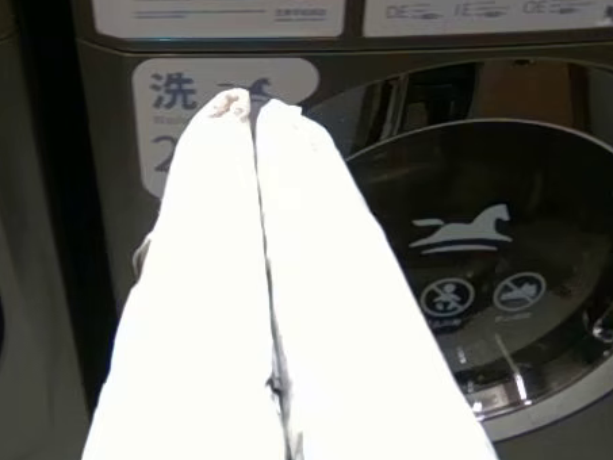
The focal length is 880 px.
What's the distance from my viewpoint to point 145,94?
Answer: about 28.3 in
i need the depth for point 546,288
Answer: about 37.6 in
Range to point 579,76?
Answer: about 29.9 in
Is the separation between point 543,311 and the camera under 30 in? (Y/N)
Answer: N
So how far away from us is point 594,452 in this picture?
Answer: about 46.2 in
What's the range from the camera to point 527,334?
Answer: about 39.4 in
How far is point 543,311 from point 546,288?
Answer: about 1.4 in
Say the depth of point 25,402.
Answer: about 40.1 in
